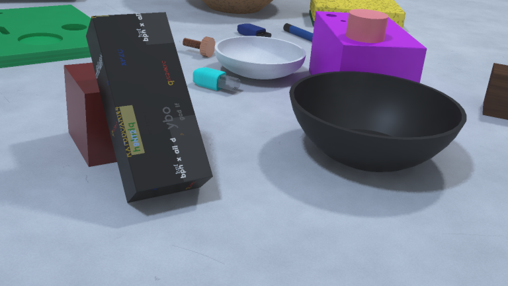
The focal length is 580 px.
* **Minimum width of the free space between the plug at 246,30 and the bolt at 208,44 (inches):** 2.9 in
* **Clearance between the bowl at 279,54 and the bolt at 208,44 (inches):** 0.7 in
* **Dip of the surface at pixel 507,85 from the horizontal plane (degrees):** 90°
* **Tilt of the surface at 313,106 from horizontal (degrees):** 55°
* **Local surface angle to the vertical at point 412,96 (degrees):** 24°
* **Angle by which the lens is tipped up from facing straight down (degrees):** 64°
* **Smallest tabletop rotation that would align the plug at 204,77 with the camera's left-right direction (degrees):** 28°
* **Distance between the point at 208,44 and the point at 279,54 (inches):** 2.7 in
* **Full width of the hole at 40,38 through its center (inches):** 1.6 in
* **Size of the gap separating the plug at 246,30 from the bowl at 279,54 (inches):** 2.5 in
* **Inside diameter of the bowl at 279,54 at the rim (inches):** 3.1 in
